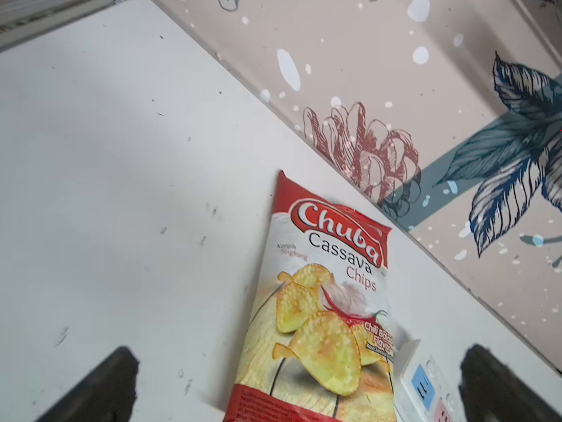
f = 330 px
The distance between the lens and the power strip at (436,407) is 0.41 m.
Measured point to point, the chips bag at (318,318) and the power strip at (436,407) are 0.20 m apart.
The depth of the spot at (131,44) is 0.40 m.
The photo places the chips bag at (318,318) at a depth of 0.34 m.
The spot at (280,347) lies at a distance from the spot at (189,96) of about 0.30 m.
The direct distance between the spot at (20,382) and the spot at (203,169) works out to 0.23 m.
